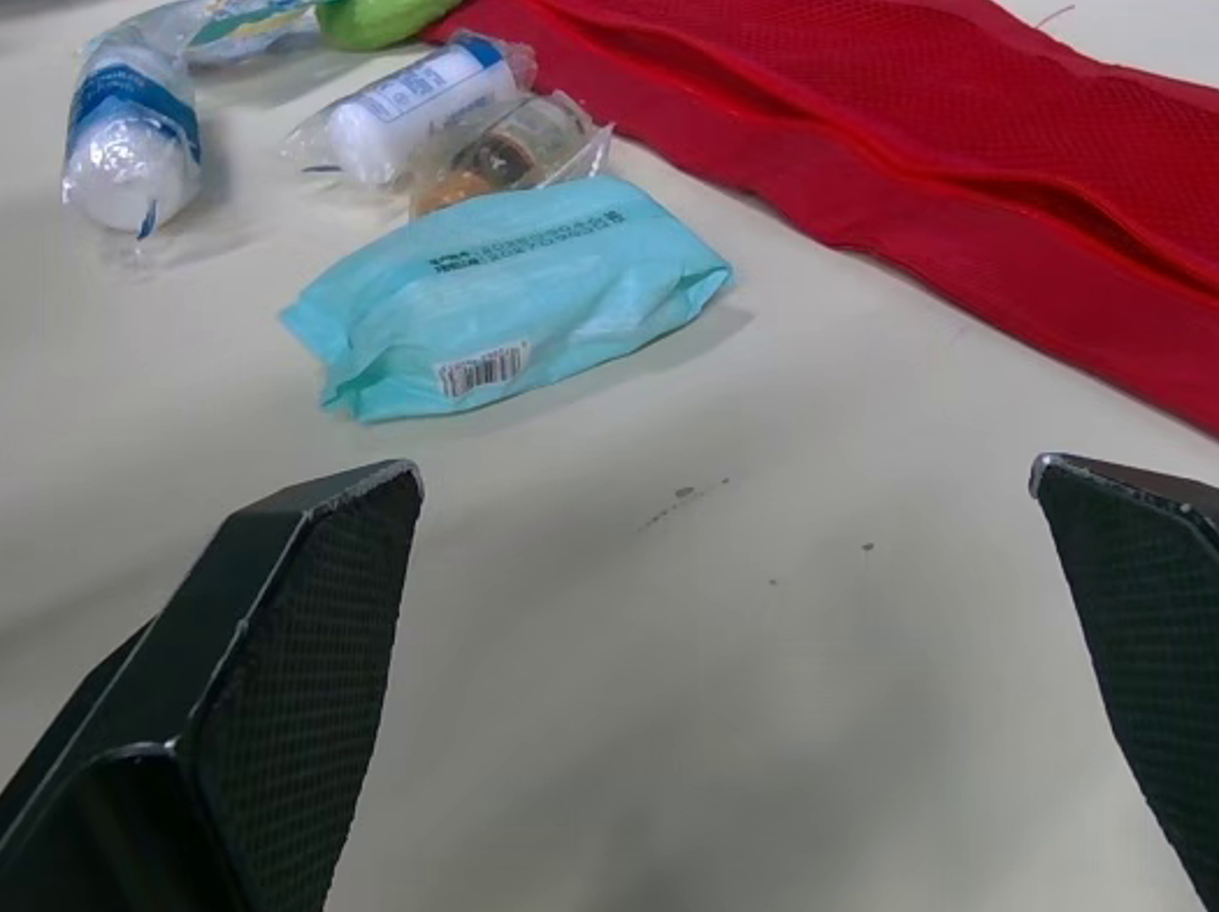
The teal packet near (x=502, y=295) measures 4.9 cm across.
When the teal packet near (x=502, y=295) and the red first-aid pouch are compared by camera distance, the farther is the red first-aid pouch.
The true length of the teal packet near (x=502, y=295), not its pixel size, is 9.2 cm.
